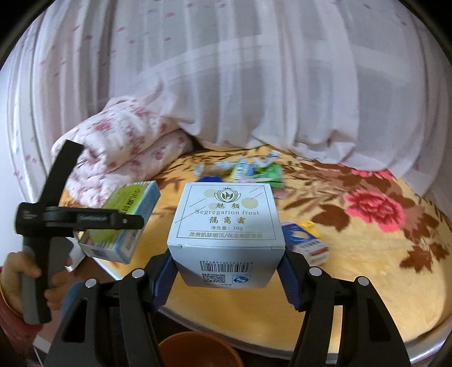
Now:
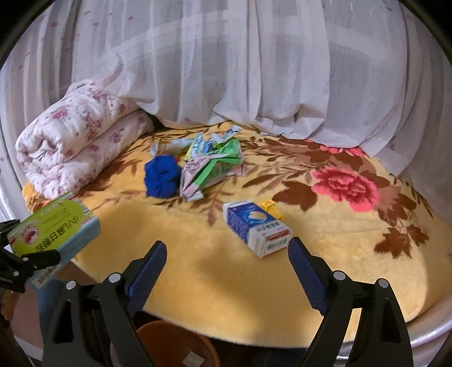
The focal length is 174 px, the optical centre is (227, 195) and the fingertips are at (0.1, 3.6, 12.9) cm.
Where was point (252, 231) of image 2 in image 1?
[296, 247]
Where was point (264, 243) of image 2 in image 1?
[308, 258]
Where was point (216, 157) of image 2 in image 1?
[261, 181]
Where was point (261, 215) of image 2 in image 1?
[303, 235]
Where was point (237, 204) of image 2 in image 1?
[281, 224]
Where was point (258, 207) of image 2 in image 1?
[300, 228]
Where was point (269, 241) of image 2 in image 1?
[311, 257]
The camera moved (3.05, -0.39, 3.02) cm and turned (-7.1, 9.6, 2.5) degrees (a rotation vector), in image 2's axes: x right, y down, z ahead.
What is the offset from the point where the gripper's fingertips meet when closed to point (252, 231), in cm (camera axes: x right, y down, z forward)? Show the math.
Match in image 1: (296, 247)
Lens distortion: too large to triangulate
Estimated depth ~ 22.3 cm
Right of the camera = (x - centre x) * depth / focal length = (252 - 227) * 22.3 / 174 = 3.2 cm
Down from the camera = (y - centre y) * depth / focal length = (231 - 195) * 22.3 / 174 = 4.6 cm
Offset = (right, down, depth) - fingertips = (3.2, 4.6, 22.3) - (0.1, 3.6, 12.9) = (3.1, 1.0, 9.4) cm
If I closed now, would that point be between the fingertips? no
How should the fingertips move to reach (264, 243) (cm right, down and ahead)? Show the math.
Match in image 1: (308, 258)
Lens distortion: too large to triangulate
Estimated depth ~ 20.6 cm
Right of the camera ~ 4.6 cm
Down from the camera ~ 5.9 cm
Offset = (right, down, depth) - fingertips = (4.6, 5.9, 20.6) - (0.1, 3.6, 12.9) = (4.5, 2.3, 7.7) cm
If I closed now, would that point be between the fingertips? no
